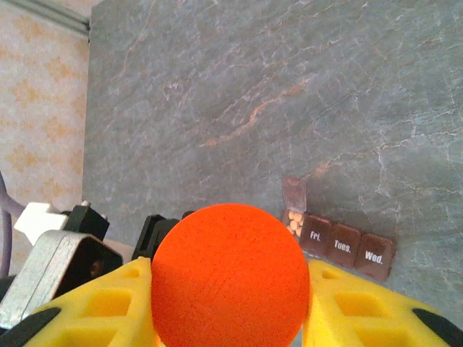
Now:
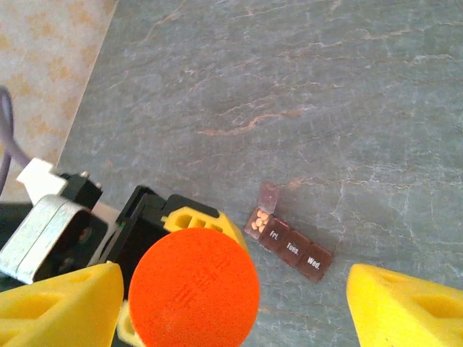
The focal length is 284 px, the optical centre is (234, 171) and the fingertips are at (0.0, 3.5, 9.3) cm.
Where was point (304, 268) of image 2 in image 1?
[365, 267]
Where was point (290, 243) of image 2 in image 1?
[337, 241]
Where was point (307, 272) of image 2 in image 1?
[369, 270]
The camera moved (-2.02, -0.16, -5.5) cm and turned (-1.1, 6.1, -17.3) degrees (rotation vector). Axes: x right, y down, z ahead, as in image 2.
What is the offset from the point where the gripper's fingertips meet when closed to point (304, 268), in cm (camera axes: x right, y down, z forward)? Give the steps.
In image 1: (365, 267)
Lens distortion: small
Corrected for the turn = (365, 267) rotated by (1.1, -6.1, 17.3) degrees = (298, 286)
Parallax in y = 286 - 268 = 18 px
Pixels from centre = 286 - 171 = 115 px
Depth = (focal length · move down - pixels from centre · move ahead) / parallax = (284 · (-0.16) - 115 · (-5.5)) / 18 = (-45.44 - (-632.5)) / 18 = 587.06 / 18 = 32.6 cm
Right of the camera ≈ 8.2 cm
Down from the camera ≈ 11.3 cm
From the fingertips = (right, down, depth) - fingertips = (8.2, 11.3, 32.6) - (0.0, 3.5, 9.3) = (8.2, 7.8, 23.3) cm
Between the fingers? no
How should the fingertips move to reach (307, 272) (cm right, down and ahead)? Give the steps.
In image 1: (369, 270)
Lens distortion: small
Corrected for the turn = (369, 270) rotated by (1.1, -6.1, 17.3) degrees = (301, 290)
Parallax in y = 290 - 272 = 18 px
Pixels from centre = 290 - 171 = 119 px
Depth = (focal length · move down - pixels from centre · move ahead) / parallax = (284 · (-0.16) - 119 · (-5.5)) / 18 = (-45.44 - (-654.5)) / 18 = 609.06 / 18 = 33.8 cm
Right of the camera = (x - centre x) · depth / focal length = (307 - 234) · 33.8 / 284 = 8.7 cm
Down from the camera = (y - centre y) · depth / focal length = (272 - 171) · 33.8 / 284 = 12.0 cm
From the fingertips = (right, down, depth) - fingertips = (8.7, 12.0, 33.8) - (0.0, 3.5, 9.3) = (8.7, 8.5, 24.5) cm
Between the fingers? no
